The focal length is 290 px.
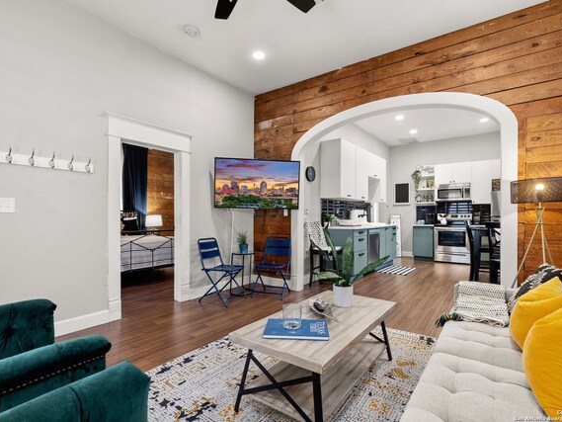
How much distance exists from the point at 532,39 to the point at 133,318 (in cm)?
509

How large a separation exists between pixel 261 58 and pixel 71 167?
2.62m

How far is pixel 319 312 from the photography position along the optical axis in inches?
81.9

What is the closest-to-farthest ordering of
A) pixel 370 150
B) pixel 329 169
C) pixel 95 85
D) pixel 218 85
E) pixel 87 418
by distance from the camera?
pixel 87 418
pixel 95 85
pixel 218 85
pixel 329 169
pixel 370 150

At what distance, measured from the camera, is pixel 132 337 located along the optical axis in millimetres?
2828

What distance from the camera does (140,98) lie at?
11.6ft

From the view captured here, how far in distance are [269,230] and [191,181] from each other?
4.95ft

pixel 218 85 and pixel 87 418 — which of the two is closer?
pixel 87 418

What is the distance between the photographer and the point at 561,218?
2693 millimetres

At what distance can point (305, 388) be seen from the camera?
1.81 meters

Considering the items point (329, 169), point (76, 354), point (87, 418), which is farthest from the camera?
point (329, 169)

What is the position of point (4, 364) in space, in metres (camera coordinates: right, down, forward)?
(-1.00, 0.55, 1.06)

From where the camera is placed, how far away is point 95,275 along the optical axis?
10.2 ft

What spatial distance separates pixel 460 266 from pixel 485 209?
5.12 feet

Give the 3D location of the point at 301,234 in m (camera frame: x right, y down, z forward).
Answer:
(0.33, 0.37, 4.64)

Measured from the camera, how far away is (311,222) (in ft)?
16.9

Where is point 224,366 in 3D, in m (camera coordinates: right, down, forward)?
(-0.44, 1.23, 2.32)

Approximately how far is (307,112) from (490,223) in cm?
305

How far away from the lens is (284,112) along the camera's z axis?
15.6 feet

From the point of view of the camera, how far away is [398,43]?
3.56m

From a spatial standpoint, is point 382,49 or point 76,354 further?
point 382,49

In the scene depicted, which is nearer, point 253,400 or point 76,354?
point 76,354

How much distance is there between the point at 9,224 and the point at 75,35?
77.5 inches
